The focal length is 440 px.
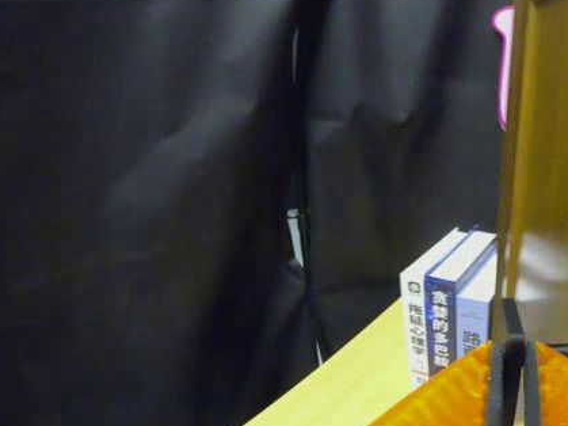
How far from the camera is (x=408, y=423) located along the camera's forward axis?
0.098m

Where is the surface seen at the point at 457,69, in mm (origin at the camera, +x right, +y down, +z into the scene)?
(255, -251, 592)

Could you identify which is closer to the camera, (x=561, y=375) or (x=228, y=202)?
(x=561, y=375)

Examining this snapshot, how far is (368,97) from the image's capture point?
0.638 m

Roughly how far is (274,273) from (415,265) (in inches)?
13.59

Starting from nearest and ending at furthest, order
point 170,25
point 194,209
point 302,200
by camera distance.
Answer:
1. point 170,25
2. point 194,209
3. point 302,200

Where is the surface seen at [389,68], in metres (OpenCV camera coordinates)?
(0.150, -0.248, 0.614)

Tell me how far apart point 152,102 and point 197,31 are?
4.50 inches

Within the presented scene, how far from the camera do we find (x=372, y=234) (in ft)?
2.387

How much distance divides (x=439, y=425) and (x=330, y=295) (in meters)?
0.696

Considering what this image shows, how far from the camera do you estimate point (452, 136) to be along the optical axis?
2.077 ft

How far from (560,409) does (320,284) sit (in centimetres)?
69.3

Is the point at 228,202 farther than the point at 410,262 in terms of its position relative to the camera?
No

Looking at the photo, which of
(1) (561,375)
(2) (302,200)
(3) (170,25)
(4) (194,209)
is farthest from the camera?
(2) (302,200)

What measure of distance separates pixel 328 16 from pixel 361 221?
374 mm

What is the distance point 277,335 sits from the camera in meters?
0.786

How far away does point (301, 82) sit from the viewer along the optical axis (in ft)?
2.127

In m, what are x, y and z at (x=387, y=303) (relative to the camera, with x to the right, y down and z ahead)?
(0.177, 0.188, 0.774)

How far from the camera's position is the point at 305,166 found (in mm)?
699

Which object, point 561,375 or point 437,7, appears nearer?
point 561,375

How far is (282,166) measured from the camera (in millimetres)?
680

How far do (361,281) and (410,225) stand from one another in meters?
0.147

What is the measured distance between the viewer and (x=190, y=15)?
1.694 ft
